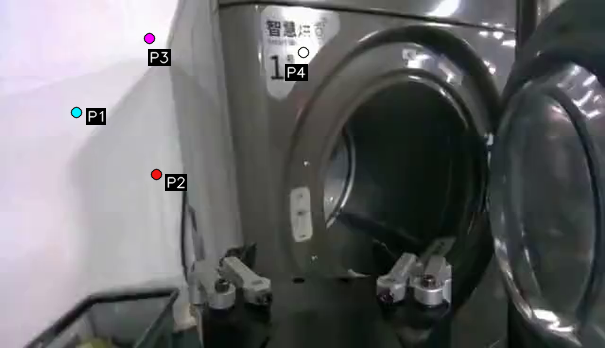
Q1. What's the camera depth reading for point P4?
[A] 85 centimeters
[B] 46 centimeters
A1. [B] 46 centimeters

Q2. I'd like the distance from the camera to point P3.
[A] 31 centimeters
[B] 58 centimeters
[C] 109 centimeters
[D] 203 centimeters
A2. [C] 109 centimeters

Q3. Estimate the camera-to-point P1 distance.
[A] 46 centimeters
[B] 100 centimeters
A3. [B] 100 centimeters

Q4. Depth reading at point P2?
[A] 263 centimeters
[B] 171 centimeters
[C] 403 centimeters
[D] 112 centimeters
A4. [D] 112 centimeters

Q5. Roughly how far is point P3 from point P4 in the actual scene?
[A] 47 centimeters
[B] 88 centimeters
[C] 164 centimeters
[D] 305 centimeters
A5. [B] 88 centimeters

